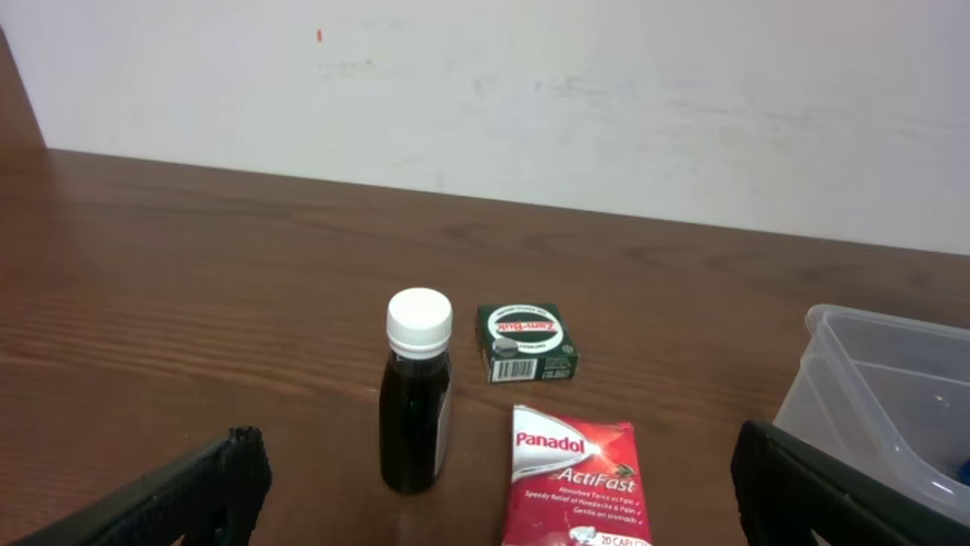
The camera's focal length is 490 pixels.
Q1. The bottle — how wide is it in reality?
A1. 1.3 inches

